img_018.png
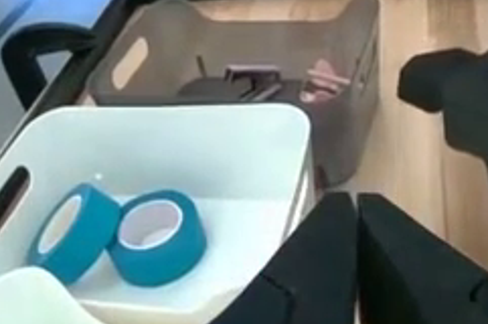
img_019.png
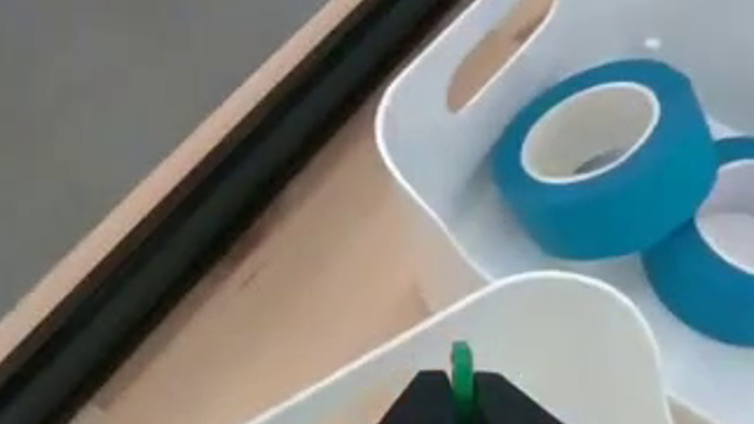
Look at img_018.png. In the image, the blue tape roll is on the left.
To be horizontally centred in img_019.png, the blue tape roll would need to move left.
